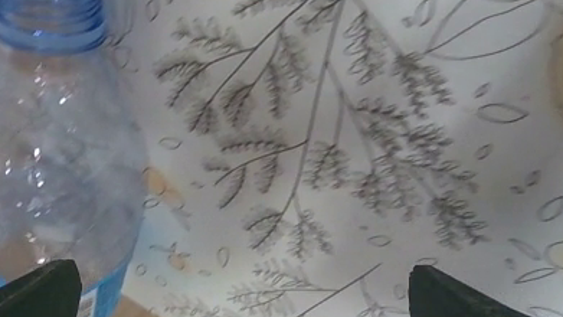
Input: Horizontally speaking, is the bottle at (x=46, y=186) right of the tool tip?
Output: nope
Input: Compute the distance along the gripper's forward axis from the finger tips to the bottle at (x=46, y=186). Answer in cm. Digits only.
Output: 4.9
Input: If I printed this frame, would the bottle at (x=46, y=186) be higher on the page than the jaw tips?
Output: yep
